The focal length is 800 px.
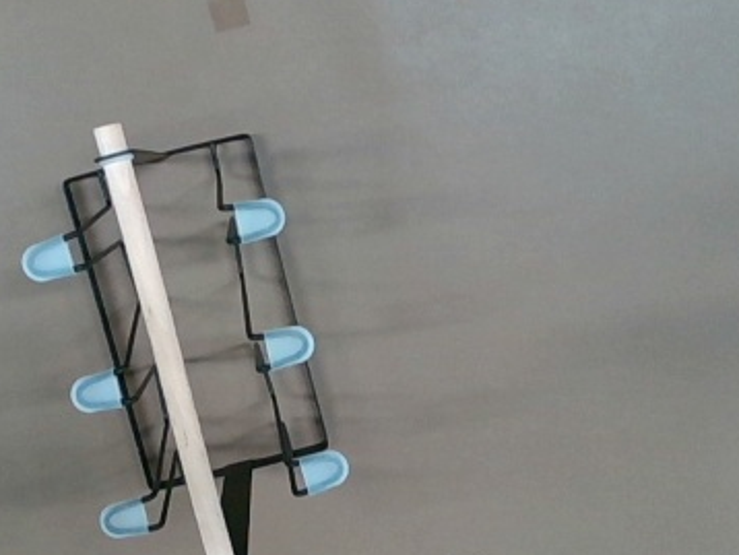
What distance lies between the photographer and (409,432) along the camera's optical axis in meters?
0.58

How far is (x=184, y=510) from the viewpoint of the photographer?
568 millimetres

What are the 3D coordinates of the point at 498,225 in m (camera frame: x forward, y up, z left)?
(0.569, 0.036, -0.087)

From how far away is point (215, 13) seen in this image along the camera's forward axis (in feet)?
1.71

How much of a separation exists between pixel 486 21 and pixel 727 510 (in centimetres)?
39.7

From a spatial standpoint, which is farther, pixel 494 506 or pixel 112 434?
pixel 494 506

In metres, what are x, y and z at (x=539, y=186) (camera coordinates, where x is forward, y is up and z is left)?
(0.569, 0.063, -0.115)

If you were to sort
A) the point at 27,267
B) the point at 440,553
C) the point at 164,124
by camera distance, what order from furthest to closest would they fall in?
the point at 440,553 → the point at 164,124 → the point at 27,267

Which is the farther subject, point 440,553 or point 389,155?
point 440,553

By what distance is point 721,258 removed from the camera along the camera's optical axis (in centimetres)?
59.5

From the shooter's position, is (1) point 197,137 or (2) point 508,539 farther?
(2) point 508,539

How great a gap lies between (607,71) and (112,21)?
335 millimetres

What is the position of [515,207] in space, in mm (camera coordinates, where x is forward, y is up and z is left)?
(569, 49, -98)

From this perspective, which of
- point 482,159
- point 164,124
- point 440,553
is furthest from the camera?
point 440,553

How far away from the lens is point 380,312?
1.858 ft

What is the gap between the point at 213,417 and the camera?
560mm

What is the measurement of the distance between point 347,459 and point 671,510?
243 millimetres

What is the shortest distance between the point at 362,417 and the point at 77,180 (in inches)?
10.19

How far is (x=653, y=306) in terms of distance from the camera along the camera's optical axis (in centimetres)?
59.3

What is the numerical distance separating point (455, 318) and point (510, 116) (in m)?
0.14

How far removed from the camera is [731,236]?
1.947ft

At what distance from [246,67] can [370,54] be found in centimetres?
8.3

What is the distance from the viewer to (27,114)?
513mm
